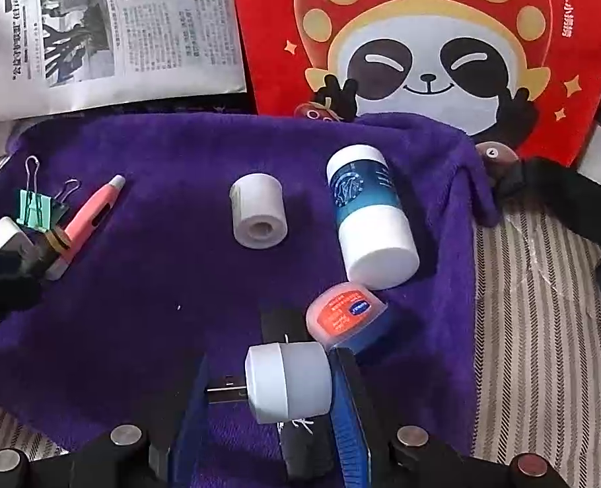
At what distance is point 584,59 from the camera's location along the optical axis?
6.69 inches

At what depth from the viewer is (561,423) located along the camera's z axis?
0.153m

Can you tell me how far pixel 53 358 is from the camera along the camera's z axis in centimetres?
18.8

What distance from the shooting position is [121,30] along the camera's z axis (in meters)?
0.234

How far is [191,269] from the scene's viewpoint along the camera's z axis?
8.66 inches

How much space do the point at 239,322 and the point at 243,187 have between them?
7.3 cm

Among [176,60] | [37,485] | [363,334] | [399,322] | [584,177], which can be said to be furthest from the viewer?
[176,60]

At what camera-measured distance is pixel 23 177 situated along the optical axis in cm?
26.2

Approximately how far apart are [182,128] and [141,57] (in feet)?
0.200

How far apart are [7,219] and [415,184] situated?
0.268 m

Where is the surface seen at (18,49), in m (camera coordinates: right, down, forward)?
(-0.212, -0.152, 0.229)

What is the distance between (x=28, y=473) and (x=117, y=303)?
15.9 cm

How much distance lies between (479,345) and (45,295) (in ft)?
0.820

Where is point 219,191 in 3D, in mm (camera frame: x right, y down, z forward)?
(-52, -34, 256)

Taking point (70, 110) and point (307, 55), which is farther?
point (70, 110)

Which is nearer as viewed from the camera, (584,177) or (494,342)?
(494,342)

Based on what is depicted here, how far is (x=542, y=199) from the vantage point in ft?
0.731

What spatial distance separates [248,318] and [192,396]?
0.109m

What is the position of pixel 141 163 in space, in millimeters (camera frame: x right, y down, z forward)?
(-114, -59, 273)

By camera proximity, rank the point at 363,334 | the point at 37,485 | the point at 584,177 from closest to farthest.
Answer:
the point at 37,485
the point at 363,334
the point at 584,177

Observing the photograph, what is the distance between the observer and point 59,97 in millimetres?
251

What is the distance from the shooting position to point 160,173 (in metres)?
0.270
